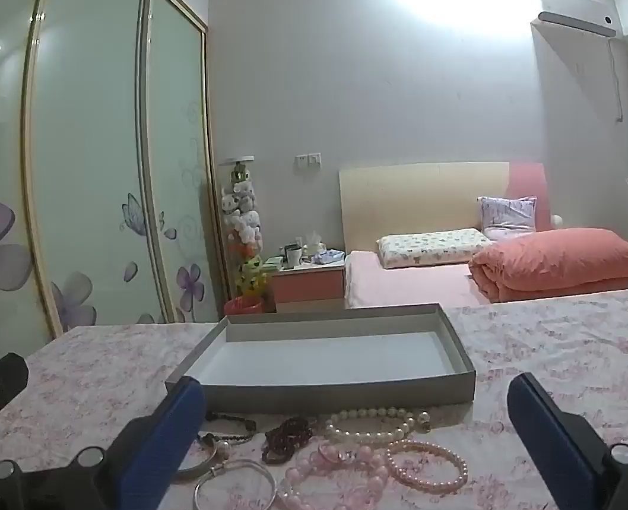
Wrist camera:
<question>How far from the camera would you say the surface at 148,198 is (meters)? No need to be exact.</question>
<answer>1.68 meters</answer>
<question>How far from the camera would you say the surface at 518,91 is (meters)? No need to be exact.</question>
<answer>2.20 meters</answer>
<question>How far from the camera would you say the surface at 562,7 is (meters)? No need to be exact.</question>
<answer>1.86 meters</answer>
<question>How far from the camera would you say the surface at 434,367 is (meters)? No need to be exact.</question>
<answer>0.40 meters</answer>
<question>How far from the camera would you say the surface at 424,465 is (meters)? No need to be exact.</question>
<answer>0.25 meters</answer>
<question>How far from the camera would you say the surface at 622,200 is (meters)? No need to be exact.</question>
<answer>2.20 meters</answer>
